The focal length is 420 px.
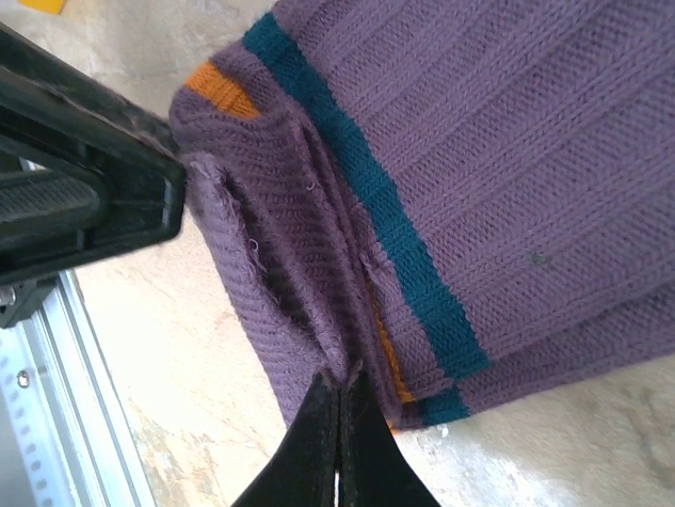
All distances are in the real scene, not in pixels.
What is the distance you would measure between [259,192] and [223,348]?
0.247 ft

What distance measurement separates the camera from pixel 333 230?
0.305ft

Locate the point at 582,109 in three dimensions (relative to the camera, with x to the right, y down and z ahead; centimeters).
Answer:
(4.2, -2.5, 7.2)

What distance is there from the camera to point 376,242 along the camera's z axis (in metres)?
0.09

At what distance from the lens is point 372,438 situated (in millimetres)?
64

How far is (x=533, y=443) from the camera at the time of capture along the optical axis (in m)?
0.09

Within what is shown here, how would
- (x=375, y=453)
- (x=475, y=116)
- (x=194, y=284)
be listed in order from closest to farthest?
1. (x=375, y=453)
2. (x=475, y=116)
3. (x=194, y=284)

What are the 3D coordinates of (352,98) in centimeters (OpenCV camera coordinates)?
(0.3, -3.5, 9.4)

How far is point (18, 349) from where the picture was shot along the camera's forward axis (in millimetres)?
247

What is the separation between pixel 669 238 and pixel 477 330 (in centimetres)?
3.5

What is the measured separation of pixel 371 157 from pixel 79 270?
167 mm

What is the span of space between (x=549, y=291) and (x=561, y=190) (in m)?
0.02

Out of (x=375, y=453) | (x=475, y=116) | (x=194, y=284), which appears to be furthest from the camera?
(x=194, y=284)

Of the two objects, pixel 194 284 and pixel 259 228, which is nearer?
pixel 259 228

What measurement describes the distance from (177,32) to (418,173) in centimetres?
10.1

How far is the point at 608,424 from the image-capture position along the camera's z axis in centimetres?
7.9

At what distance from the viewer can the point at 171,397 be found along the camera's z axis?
0.533ft

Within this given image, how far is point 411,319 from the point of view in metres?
0.09

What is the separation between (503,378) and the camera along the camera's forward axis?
84mm

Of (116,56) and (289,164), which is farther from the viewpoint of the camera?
(116,56)

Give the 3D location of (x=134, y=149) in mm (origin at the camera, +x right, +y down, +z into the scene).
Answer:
(-34, -17, 70)

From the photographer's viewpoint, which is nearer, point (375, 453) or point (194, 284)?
point (375, 453)

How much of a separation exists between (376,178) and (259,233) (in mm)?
29
